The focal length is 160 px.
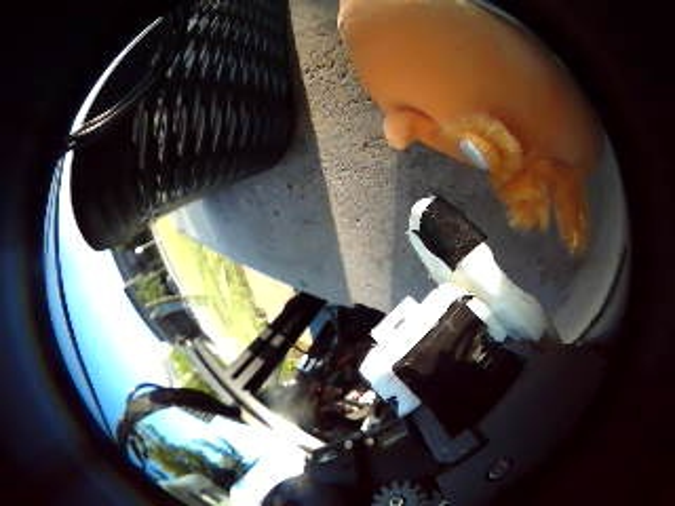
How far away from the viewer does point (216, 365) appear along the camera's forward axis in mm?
218

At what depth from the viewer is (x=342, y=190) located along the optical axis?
0.124 metres

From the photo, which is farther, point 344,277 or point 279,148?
point 344,277

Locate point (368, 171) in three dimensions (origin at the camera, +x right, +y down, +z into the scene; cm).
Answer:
(2.2, -5.5, 10.8)

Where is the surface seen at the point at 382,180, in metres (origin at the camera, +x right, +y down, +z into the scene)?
(0.032, -0.048, 0.106)

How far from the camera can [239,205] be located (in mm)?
193

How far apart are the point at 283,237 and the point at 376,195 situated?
117 mm

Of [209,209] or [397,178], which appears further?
[209,209]

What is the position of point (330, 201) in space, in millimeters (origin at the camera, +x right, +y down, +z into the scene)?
(-6, -40, 134)

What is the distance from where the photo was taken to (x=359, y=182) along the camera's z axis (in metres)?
0.114

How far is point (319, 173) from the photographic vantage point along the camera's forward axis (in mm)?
125

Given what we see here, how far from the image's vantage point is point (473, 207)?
0.086 meters

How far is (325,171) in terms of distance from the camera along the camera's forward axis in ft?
0.398

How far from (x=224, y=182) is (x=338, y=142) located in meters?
0.086

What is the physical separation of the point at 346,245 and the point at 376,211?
0.144 ft

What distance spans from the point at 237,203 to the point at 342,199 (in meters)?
0.156

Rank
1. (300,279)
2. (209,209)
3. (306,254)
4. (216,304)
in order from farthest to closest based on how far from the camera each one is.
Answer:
1. (216,304)
2. (209,209)
3. (300,279)
4. (306,254)

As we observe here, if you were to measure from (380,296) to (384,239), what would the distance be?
0.221 ft

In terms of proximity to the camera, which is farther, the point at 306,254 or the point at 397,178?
the point at 306,254

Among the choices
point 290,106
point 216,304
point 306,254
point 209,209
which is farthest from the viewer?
point 216,304

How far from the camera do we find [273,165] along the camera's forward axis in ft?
0.399

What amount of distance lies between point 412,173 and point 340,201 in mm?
59

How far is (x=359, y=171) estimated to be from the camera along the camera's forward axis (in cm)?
11.0
